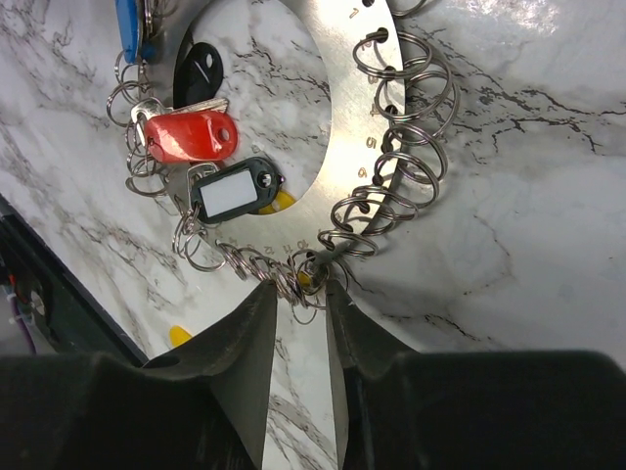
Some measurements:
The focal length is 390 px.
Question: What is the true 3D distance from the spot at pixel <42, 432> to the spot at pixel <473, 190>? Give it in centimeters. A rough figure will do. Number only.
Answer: 12

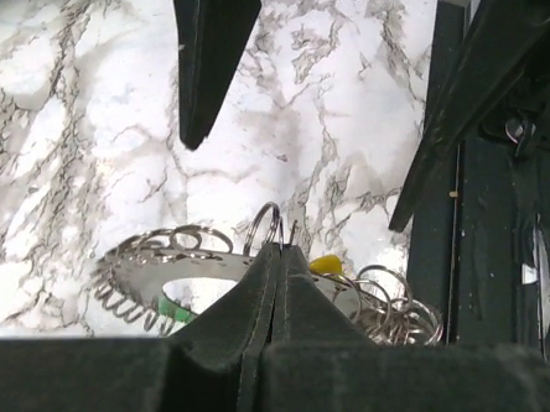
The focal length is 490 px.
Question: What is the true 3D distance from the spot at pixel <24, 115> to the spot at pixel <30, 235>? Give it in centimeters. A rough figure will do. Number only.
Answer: 11

